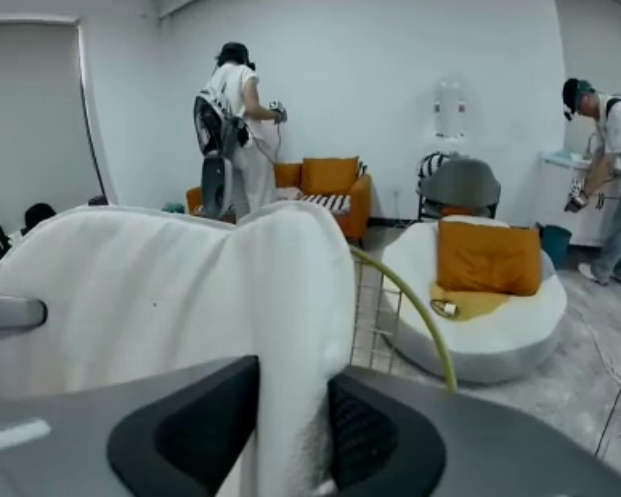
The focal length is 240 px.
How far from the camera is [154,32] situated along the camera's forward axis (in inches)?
76.20

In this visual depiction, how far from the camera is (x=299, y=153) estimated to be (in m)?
2.36

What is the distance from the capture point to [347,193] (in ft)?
6.93

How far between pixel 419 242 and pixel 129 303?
1359 millimetres

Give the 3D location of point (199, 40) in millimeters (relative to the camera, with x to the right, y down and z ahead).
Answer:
(-1195, -2375, 2038)

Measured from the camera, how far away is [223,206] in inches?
62.35

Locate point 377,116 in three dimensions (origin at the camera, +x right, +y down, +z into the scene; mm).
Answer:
(623, -1173, 1988)

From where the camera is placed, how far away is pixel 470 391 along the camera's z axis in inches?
32.43

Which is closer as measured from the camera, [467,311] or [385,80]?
[467,311]

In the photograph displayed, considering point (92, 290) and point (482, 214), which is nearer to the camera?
point (92, 290)

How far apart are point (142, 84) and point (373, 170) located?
2.74m

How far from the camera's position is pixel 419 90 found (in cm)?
178.1

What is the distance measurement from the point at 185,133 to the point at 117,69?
1101 mm

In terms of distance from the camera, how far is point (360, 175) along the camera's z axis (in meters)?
2.16

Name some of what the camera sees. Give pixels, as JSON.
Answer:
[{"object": "fabric", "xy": [166, 279]}, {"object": "white pouf", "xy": [511, 337]}]

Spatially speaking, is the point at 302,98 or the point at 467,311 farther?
the point at 302,98

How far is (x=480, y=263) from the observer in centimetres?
109.9

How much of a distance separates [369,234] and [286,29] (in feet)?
7.06
